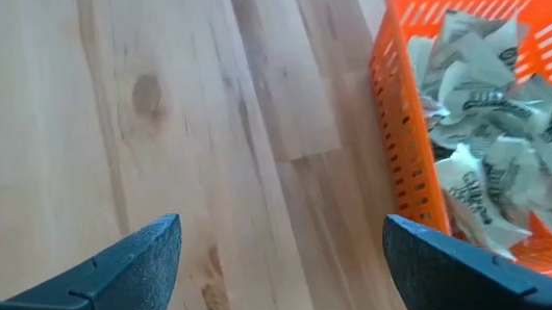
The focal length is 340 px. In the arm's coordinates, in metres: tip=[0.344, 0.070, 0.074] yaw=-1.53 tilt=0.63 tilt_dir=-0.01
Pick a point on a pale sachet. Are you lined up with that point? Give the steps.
Pale sachet: pixel (491, 231)
Spot straight below the gripper: (267, 243)
Offset right in the image ≈ 0.108 m
Offset up in the image ≈ 0.004 m
Image right, in the arm's axes = (cos(yaw), sin(yaw)) = (cos(-1.53), sin(-1.53)) = (0.041, -0.999)
Image up, in the arm's axes = (-sin(yaw), cos(yaw)) = (0.999, 0.041)
Move = offset right × image right + offset up × image up = 0.108 × (0.041, -0.999) + 0.004 × (0.999, 0.041) = (0.008, -0.108) m
Target = tip + move = (0.344, 0.070) + (0.008, -0.108) = (0.352, -0.038) m
Length of the move = √(0.008² + (-0.108)²) = 0.108 m
Lined up (within 0.02 m)? 0.108 ≥ 0.02, so no
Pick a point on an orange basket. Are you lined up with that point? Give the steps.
Orange basket: pixel (546, 3)
Spot straight below the gripper: (267, 243)
Offset right in the image ≈ 0.156 m
Offset up in the image ≈ 0.130 m
Image right, in the arm's axes = (cos(yaw), sin(yaw)) = (cos(-1.53), sin(-1.53)) = (0.041, -0.999)
Image up, in the arm's axes = (-sin(yaw), cos(yaw)) = (0.999, 0.041)
Move = offset right × image right + offset up × image up = 0.156 × (0.041, -0.999) + 0.130 × (0.999, 0.041) = (0.136, -0.151) m
Target = tip + move = (0.344, 0.070) + (0.136, -0.151) = (0.480, -0.081) m
Length of the move = √(0.136² + (-0.151)²) = 0.203 m
Lined up (within 0.02 m)? 0.203 ≥ 0.02, so no
